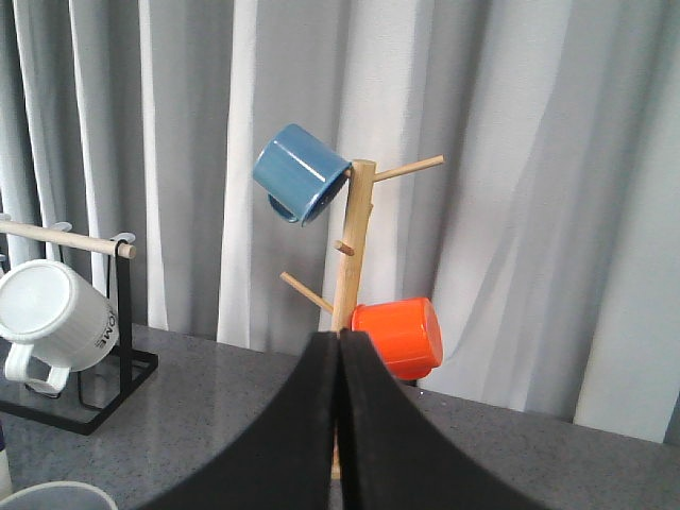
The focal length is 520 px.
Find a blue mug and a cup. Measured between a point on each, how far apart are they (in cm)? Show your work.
Blue mug: at (301, 174), depth ~ 45.1 cm
Cup: at (57, 321), depth ~ 45.8 cm
Difference across the image ~ 24.7 cm
Depth difference = 45.8 - 45.1 = 0.7 cm
Straight-line distance = sqrt(difference across the image**2 + depth difference**2) = sqrt(24.7**2 + 0.7**2) = 24.7 cm
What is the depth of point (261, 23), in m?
0.55
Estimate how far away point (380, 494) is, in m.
0.06
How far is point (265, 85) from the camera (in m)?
0.57
